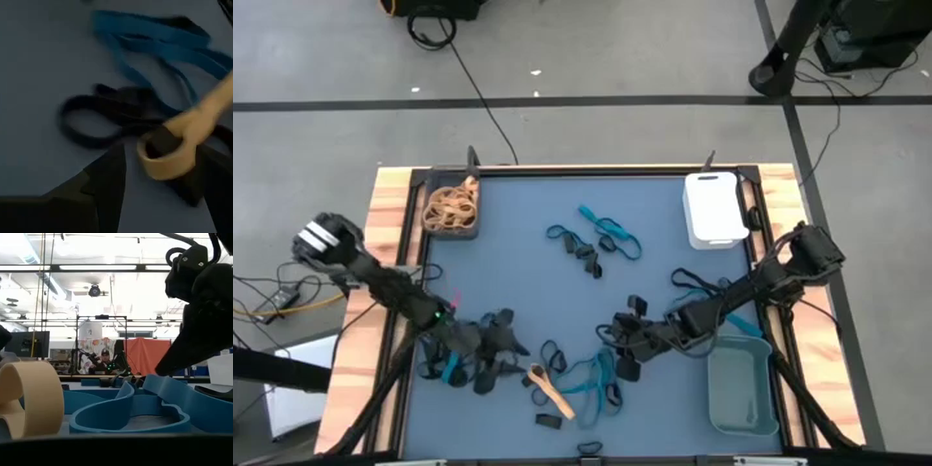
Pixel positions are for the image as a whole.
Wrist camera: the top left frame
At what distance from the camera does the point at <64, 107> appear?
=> 16.0 centimeters.
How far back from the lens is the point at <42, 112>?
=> 16.7 centimeters.
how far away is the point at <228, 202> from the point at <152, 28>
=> 20.7 centimeters.
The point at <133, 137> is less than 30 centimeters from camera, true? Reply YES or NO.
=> YES.
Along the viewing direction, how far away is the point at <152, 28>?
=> 23.1 centimeters.
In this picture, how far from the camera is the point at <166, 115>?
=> 17.7 centimeters.
